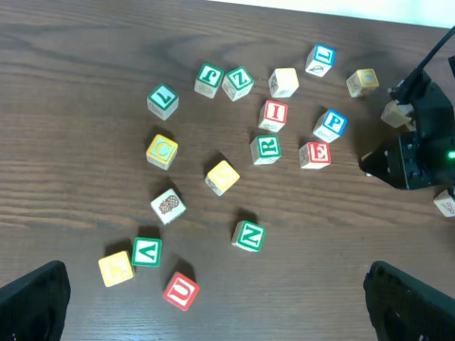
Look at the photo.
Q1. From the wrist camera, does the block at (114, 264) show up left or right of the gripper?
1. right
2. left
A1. 2. left

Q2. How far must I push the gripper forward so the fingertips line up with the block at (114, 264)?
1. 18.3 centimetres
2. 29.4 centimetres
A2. 1. 18.3 centimetres

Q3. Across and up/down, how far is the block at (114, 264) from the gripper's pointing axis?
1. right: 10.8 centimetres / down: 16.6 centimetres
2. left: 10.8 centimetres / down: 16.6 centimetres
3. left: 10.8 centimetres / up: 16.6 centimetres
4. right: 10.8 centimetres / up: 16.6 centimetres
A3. 2. left: 10.8 centimetres / down: 16.6 centimetres

